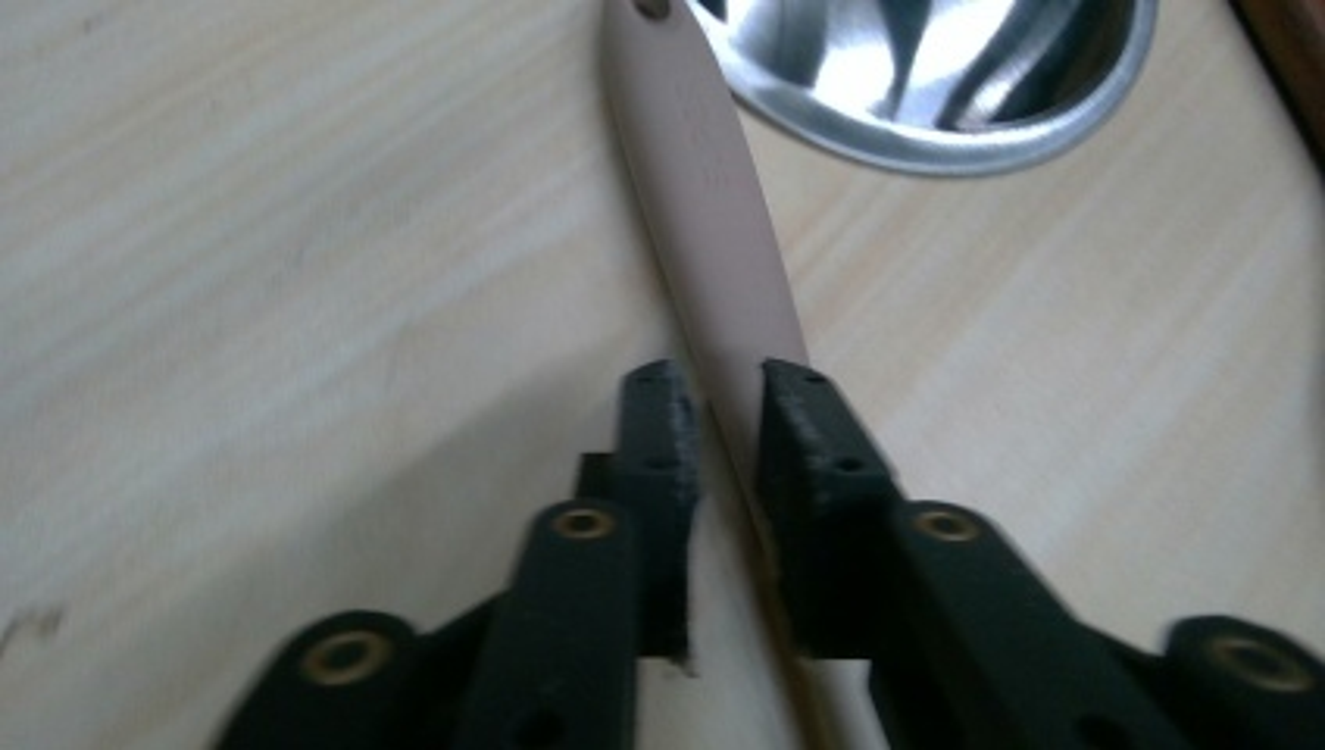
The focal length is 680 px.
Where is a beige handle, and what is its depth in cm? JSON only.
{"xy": [689, 151], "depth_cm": 11.8}
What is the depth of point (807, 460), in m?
0.079
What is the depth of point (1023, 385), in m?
0.145
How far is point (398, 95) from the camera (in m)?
0.132
